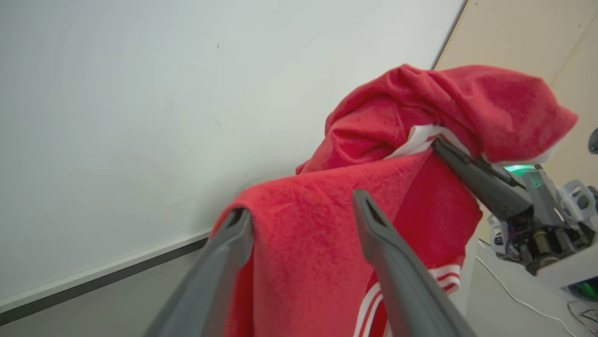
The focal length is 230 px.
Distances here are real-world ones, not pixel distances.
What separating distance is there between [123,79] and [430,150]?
1.504 ft

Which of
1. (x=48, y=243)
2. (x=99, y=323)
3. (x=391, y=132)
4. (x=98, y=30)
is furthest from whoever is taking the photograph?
(x=99, y=323)

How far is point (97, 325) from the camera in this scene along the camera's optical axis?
0.468 meters

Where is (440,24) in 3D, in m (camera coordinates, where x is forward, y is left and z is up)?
(0.980, -0.640, 0.604)

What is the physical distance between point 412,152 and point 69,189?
538mm

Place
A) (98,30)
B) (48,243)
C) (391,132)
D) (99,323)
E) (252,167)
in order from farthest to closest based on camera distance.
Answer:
1. (252,167)
2. (99,323)
3. (48,243)
4. (98,30)
5. (391,132)

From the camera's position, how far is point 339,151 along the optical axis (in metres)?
0.155

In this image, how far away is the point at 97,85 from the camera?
1.172 ft

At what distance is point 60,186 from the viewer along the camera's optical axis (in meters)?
0.383

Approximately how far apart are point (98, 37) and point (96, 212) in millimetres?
325

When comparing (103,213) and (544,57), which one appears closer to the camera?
(103,213)

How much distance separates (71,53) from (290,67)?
1.474ft

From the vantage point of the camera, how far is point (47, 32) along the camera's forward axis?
0.290 m

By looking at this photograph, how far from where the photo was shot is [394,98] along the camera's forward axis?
0.521 feet

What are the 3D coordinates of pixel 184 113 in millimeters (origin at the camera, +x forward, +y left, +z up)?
(481, 231, 101)

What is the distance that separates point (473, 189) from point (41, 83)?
528mm

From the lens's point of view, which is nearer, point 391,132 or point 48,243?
point 391,132

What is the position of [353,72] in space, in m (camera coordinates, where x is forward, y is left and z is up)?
(0.842, -0.214, 0.328)

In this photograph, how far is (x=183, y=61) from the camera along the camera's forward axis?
16.99 inches

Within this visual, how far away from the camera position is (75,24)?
0.306 metres

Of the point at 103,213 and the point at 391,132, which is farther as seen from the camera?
the point at 103,213

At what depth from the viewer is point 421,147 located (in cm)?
16.2

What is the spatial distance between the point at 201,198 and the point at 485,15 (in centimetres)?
120.5
